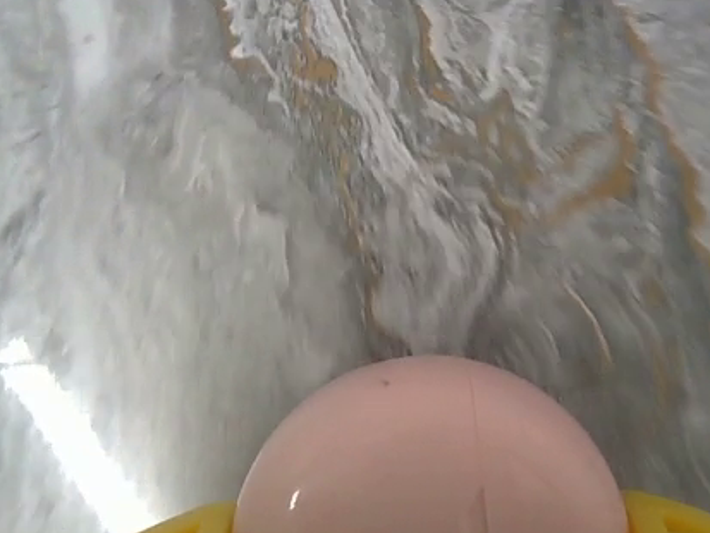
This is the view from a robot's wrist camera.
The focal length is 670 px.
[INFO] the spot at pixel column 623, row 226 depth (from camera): 10.3 centimetres
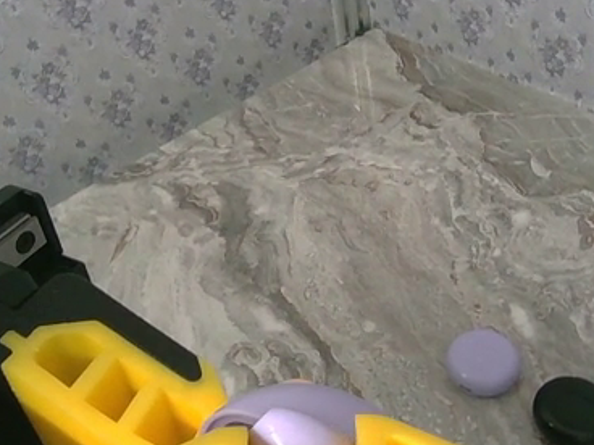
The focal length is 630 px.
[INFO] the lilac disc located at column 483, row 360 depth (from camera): 43.4 centimetres
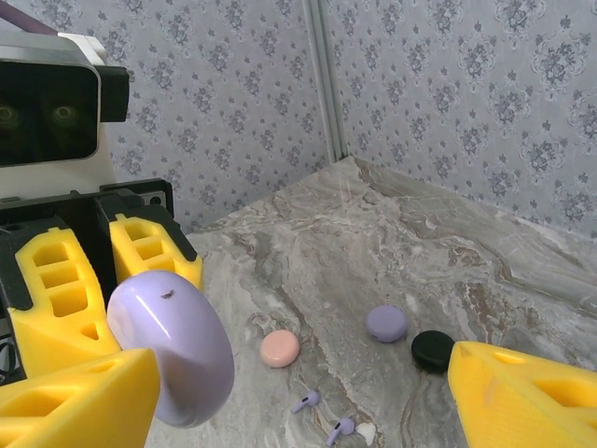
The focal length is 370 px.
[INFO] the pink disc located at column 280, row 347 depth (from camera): 44.2 centimetres
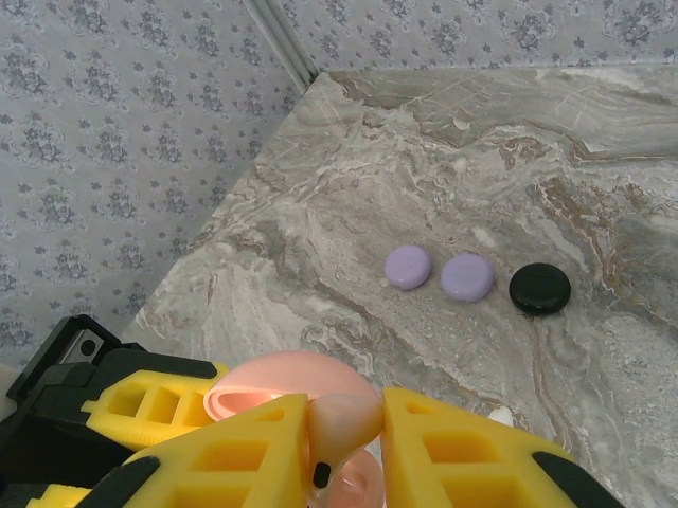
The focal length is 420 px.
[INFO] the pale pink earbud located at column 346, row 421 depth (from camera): 8.6 centimetres
